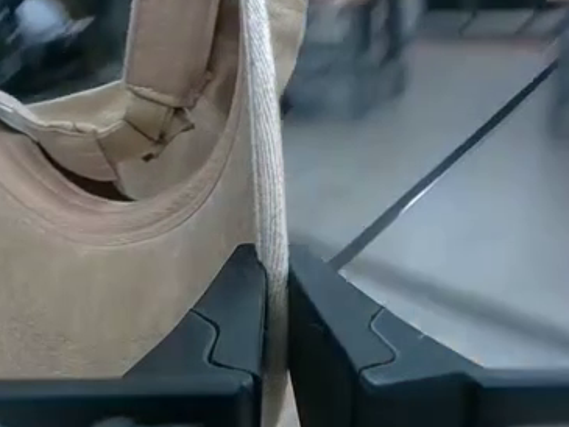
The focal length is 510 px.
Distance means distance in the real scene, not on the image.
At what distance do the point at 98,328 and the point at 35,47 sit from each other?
16.874 ft

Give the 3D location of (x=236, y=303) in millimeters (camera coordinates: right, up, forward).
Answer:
(-8, -14, 78)

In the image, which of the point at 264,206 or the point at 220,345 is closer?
the point at 220,345

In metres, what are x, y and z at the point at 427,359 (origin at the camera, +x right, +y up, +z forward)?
(0.017, -0.017, 0.064)

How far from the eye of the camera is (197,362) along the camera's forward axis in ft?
0.201

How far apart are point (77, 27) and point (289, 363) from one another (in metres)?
5.305

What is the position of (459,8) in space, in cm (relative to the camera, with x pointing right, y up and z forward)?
(152.3, 180.6, 452.5)

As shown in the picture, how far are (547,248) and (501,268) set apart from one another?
0.766 feet

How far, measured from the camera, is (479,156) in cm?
287.5

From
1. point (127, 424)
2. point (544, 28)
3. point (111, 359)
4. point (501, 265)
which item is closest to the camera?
point (127, 424)

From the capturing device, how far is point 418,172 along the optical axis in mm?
2821

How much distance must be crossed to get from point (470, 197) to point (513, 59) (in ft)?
6.695

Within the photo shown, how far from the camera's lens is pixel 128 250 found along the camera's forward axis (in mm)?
170

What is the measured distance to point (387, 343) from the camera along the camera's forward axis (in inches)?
2.65

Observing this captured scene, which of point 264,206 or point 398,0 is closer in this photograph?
point 264,206

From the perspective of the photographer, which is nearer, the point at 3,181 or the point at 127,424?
the point at 127,424

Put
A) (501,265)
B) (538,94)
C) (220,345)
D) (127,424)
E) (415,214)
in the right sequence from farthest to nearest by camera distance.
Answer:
(538,94), (415,214), (501,265), (220,345), (127,424)

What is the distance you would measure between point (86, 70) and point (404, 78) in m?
3.067

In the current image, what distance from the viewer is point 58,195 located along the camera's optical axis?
18.5 cm

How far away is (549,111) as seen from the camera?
320.2cm

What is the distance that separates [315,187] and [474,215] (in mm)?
833

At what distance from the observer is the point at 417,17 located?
469.8cm

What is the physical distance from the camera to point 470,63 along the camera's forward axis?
13.578 ft
